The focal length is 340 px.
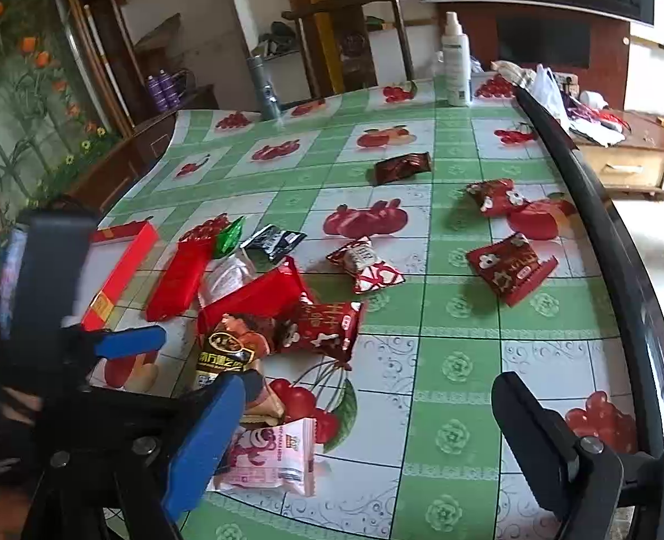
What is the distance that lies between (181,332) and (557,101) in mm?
1508

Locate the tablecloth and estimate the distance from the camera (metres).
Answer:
(428, 249), 0.292 metres

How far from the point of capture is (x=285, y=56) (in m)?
1.407

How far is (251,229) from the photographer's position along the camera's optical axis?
388mm

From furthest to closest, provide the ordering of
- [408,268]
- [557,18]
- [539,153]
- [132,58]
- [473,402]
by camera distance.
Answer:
[132,58], [557,18], [539,153], [408,268], [473,402]

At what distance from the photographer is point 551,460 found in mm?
61

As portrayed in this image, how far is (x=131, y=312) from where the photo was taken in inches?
13.54

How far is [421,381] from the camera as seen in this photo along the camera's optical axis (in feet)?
0.684

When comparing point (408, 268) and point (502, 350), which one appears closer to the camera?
point (502, 350)

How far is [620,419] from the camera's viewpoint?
0.141 meters

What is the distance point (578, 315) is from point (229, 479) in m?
0.267

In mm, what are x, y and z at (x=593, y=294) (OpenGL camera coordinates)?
(203, -18, -209)

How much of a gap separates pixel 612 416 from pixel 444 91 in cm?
59.4

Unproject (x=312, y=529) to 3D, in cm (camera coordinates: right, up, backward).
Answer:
(-1.6, -15.1, -15.8)

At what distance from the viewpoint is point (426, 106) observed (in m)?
0.543

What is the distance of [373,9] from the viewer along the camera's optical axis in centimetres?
126.4

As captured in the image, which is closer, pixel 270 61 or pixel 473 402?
pixel 473 402

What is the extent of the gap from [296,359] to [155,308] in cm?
17.3
